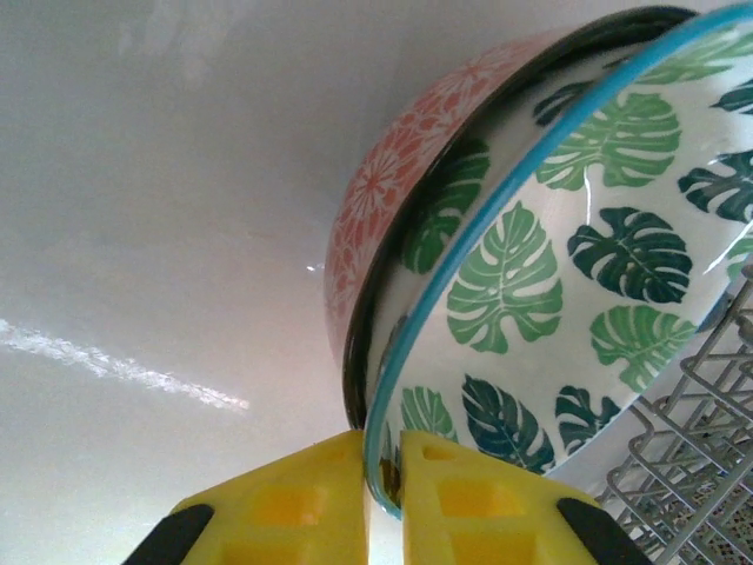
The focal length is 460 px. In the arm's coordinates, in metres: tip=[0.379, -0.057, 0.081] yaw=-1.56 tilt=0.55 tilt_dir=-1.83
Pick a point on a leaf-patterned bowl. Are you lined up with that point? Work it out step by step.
Leaf-patterned bowl: at (553, 259)
Where the gripper would land: (279, 304)
Error right in the image ≈ 0.085 m
Error up in the image ≈ 0.001 m
Image right, in the arm's axes = (cos(yaw), sin(yaw)) = (cos(-1.56), sin(-1.56)) = (0.011, -1.000)
Image up, in the arm's axes = (-sin(yaw), cos(yaw)) = (1.000, 0.011)
Move = error right * image right + error up * image up = 0.085 * (0.011, -1.000) + 0.001 * (1.000, 0.011) = (0.002, -0.085) m
Target = tip + move = (0.379, -0.057) + (0.002, -0.085) = (0.381, -0.142) m
Distance to move = sqrt(0.002^2 + (-0.085)^2) = 0.085 m
Lined up (within 0.02 m)? 0.085 >= 0.02, so no
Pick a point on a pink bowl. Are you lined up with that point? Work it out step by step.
Pink bowl: at (388, 200)
Where the gripper would land: (279, 304)
Error right in the image ≈ 0.010 m
Error up in the image ≈ 0.048 m
Image right, in the arm's axes = (cos(yaw), sin(yaw)) = (cos(-1.56), sin(-1.56)) = (0.011, -1.000)
Image up, in the arm's axes = (-sin(yaw), cos(yaw)) = (1.000, 0.011)
Move = error right * image right + error up * image up = 0.010 * (0.011, -1.000) + 0.048 * (1.000, 0.011) = (0.048, -0.009) m
Target = tip + move = (0.379, -0.057) + (0.048, -0.009) = (0.427, -0.066) m
Distance to move = sqrt(0.048^2 + (-0.009)^2) = 0.049 m
Lined up (within 0.02 m)? 0.049 >= 0.02, so no
